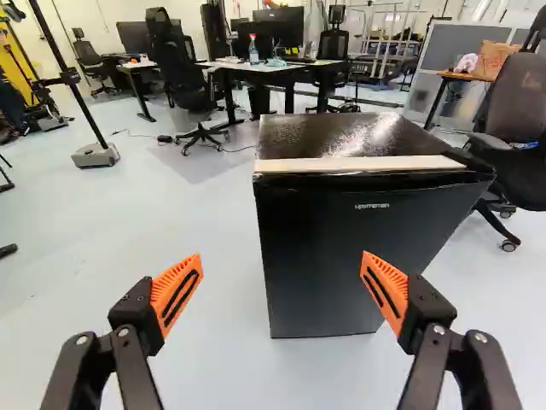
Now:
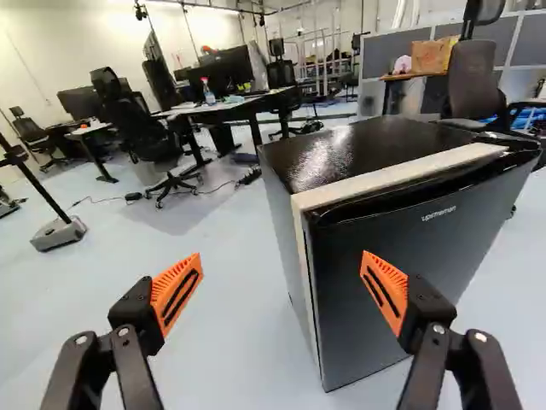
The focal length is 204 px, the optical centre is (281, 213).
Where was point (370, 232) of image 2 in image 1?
[308, 205]
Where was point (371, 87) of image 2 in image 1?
[427, 80]
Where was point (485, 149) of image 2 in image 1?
[442, 162]
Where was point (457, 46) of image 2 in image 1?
[513, 57]
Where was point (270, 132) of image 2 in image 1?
[308, 106]
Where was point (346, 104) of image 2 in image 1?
[398, 93]
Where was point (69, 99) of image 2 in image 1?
[125, 31]
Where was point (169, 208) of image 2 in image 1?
[192, 158]
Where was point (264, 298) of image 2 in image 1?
[249, 254]
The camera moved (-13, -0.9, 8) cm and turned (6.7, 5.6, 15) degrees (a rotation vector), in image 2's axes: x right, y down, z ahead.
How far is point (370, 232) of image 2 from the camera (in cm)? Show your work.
Same point in image 1: (308, 205)
Lens distortion: small
Without the rotation = (308, 205) rotated by (-6.7, -5.6, -15) degrees = (288, 225)
Disparity in x = 288 - 370 = -82 px
Pixels from centre = 288 - 281 = 7 px
Depth = (focal length * move right - pixels from centre * move ahead) / disparity = (204 * (-13) - 7 * 8) / (-82) = (-2652 - 56) / (-82) = -2708 / (-82) = 33.0 cm
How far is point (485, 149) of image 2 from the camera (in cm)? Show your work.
Same point in image 1: (442, 162)
Lens distortion: small
Without the rotation = (442, 162) rotated by (-6.7, -5.6, -15) degrees = (394, 155)
Disparity in x = 394 - 485 = -91 px
Pixels from centre = 394 - 281 = 113 px
Depth = (focal length * move right - pixels from centre * move ahead) / disparity = (204 * (-13) - 113 * 8) / (-91) = (-2652 - 904) / (-91) = -3556 / (-91) = 39.1 cm
